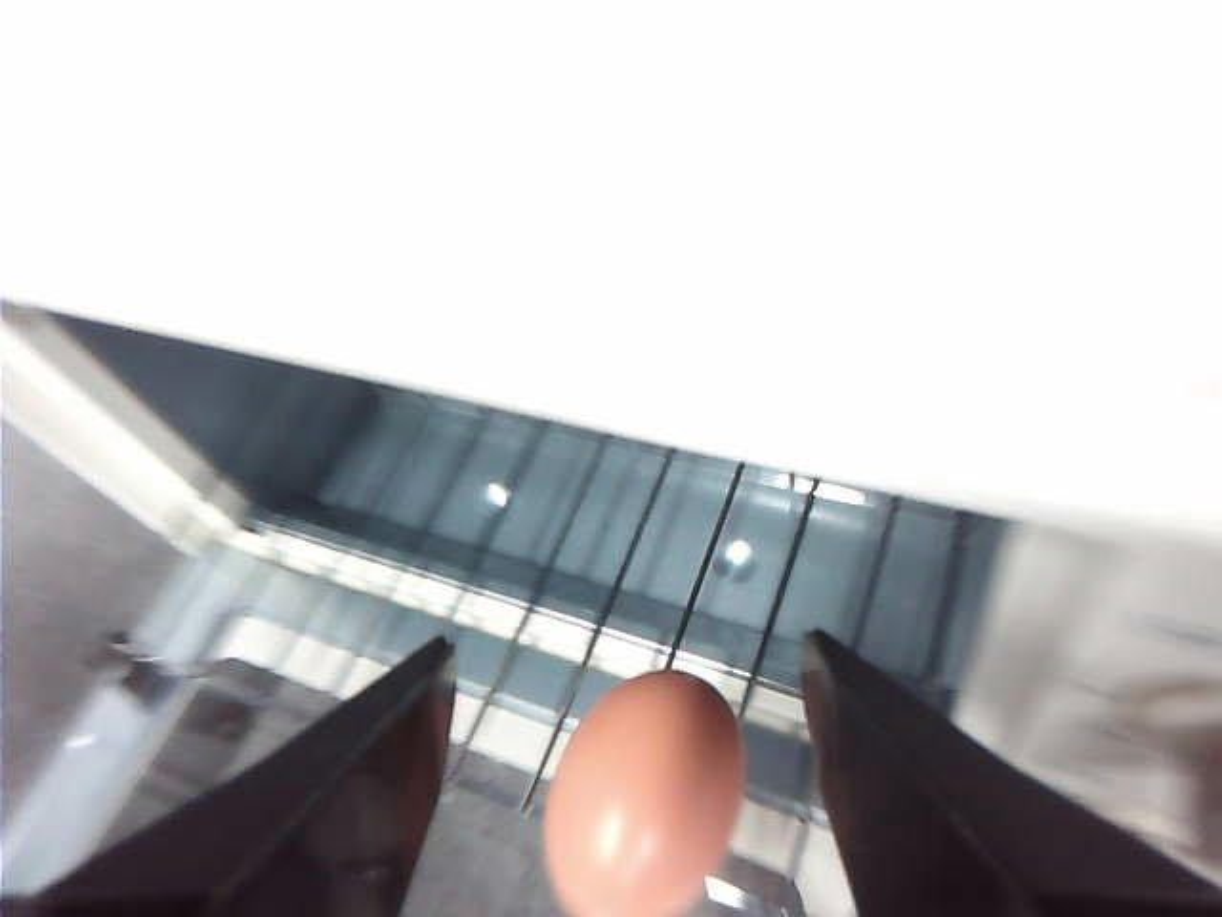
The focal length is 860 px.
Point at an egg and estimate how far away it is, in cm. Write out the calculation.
Pixel: (646, 784)
Edges: (548, 793), (741, 793)
Apparent size = 741 − 548 = 193 px
Real size ≈ 3.3 cm
Distance = focal length × real size / apparent size = 860 × 3.3 / 193 = 14.7 cm
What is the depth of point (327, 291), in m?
0.150
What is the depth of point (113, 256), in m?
0.168
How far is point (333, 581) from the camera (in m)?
0.326
